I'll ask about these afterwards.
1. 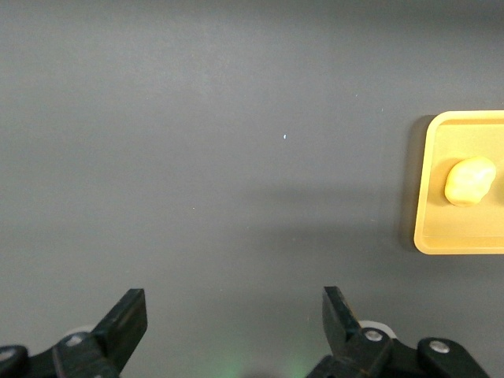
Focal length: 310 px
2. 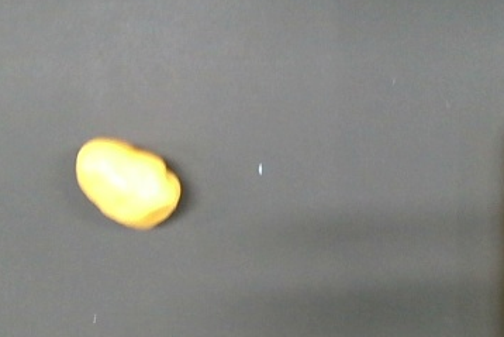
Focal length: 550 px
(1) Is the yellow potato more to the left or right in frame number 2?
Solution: Left
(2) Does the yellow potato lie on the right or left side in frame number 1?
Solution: Right
